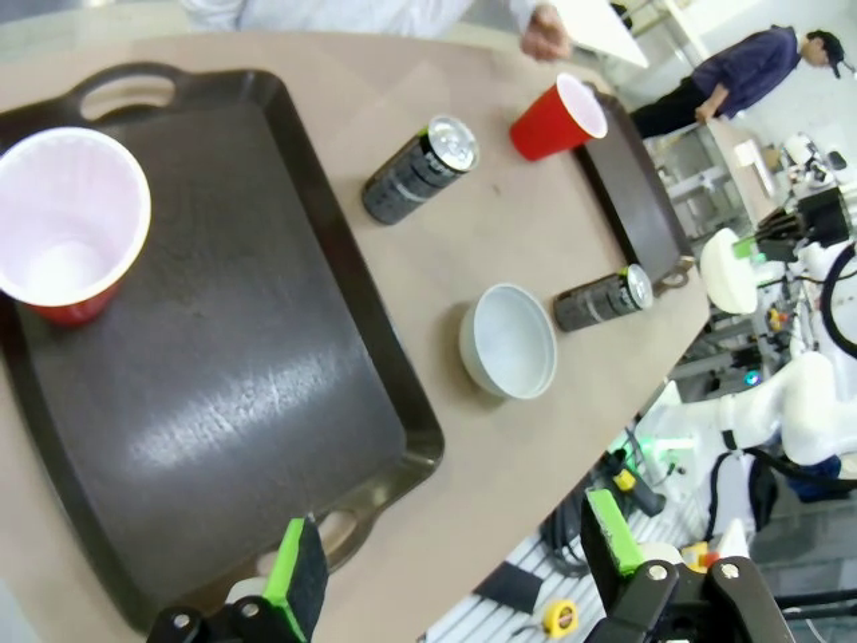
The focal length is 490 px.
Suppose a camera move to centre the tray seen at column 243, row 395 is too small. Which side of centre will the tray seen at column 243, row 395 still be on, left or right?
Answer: left
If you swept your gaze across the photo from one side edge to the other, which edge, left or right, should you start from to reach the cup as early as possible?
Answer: right
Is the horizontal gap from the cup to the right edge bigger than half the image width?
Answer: no
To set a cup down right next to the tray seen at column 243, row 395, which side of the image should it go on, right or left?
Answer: left
